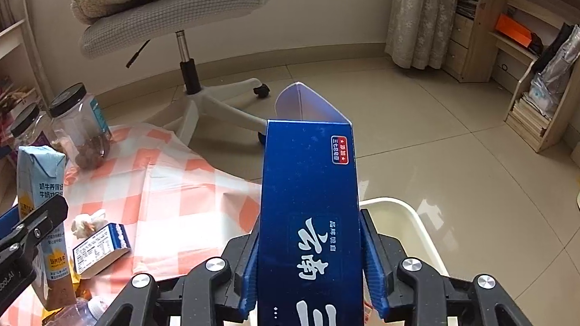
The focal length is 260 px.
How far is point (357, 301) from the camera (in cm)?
8.4
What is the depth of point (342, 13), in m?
1.198
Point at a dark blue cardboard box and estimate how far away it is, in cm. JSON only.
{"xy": [310, 245], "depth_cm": 9.2}
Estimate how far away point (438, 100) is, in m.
1.064
